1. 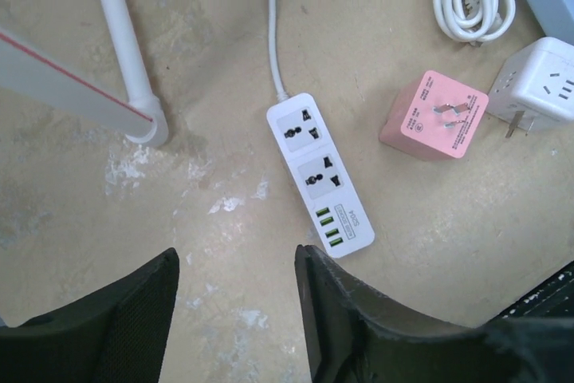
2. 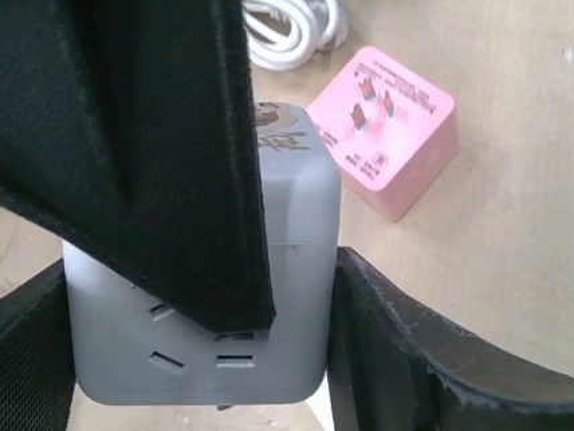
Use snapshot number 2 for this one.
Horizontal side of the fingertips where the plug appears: right
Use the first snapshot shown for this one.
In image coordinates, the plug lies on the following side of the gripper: right.
